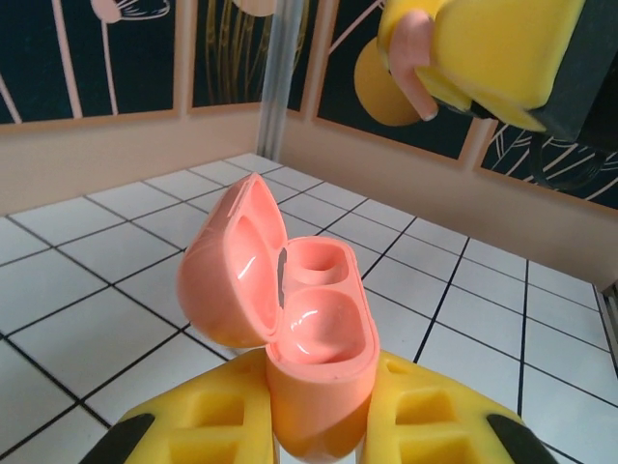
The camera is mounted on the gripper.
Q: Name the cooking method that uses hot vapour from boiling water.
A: Steaming
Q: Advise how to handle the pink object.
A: Grip gently and avoid straining the hinge
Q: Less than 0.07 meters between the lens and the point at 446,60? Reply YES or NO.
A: NO.
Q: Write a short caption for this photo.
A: Gripper holding an open pink case
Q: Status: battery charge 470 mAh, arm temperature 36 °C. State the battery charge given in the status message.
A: The battery charge is 470 mAh.
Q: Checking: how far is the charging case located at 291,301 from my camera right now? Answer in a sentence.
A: From where the picture was taken, the charging case located at 291,301 is about 0.080 meters away.
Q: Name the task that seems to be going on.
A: Handling a small earbud case
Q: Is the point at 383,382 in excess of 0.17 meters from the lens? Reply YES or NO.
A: NO.
